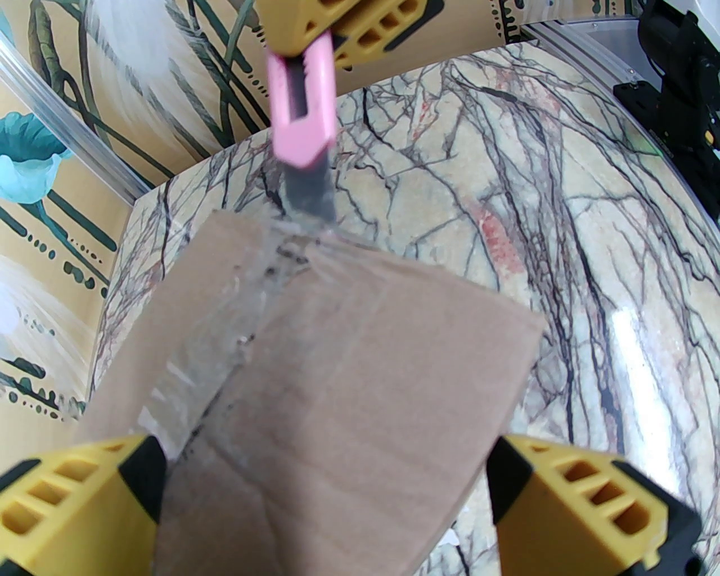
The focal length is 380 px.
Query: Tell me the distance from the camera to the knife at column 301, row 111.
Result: 12.5 cm
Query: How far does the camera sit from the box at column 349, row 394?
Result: 8.7 cm
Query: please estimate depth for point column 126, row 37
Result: 39.4 cm
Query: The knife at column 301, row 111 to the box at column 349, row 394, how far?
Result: 9.6 cm
